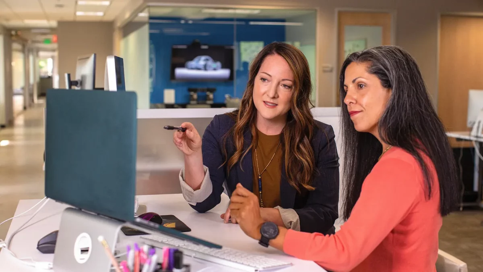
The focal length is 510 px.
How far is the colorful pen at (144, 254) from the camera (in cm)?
114.7
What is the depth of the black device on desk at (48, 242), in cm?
148.3
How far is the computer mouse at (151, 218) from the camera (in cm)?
169.9
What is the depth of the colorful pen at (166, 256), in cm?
114.3
